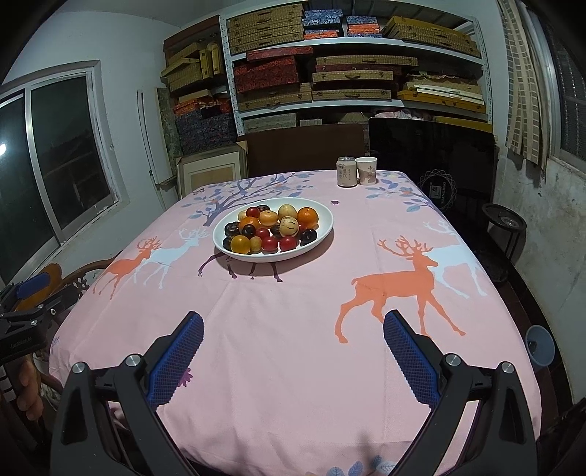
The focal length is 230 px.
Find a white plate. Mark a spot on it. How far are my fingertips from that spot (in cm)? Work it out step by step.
Where the fingertips would meet: pixel (296, 311), depth ≈ 12.9 cm
White plate: pixel (326, 219), depth ≈ 47.5 cm
Forward = object depth - fingertip depth = 47.5 - 12.9 = 34.6 cm
Right of the fingertips ≈ 6.6 cm
Down from the fingertips ≈ -10.2 cm
Straight-line distance = sqrt(forward^2 + right^2 + down^2) = sqrt(34.6^2 + 6.6^2 + (-10.2)^2) = 36.7 cm
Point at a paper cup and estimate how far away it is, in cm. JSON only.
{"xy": [367, 164], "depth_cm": 63.5}
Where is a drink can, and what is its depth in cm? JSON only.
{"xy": [347, 164], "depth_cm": 64.3}
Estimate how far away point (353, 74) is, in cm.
107.5
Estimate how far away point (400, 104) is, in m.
1.153
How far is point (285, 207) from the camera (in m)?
0.444
